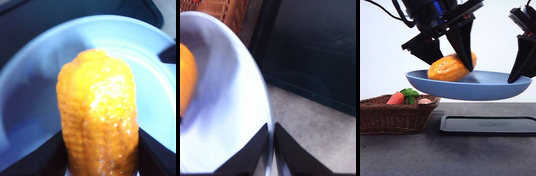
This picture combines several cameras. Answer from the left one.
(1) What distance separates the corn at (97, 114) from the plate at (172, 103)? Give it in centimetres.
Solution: 14.1 cm
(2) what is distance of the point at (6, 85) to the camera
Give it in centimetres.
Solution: 13.6 cm
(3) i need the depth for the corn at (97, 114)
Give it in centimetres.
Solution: 8.2 cm
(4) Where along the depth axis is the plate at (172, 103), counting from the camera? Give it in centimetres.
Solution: 18.7 cm
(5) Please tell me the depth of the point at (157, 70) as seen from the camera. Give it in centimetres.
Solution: 18.7 cm
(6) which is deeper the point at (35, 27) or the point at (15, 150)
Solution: the point at (35, 27)
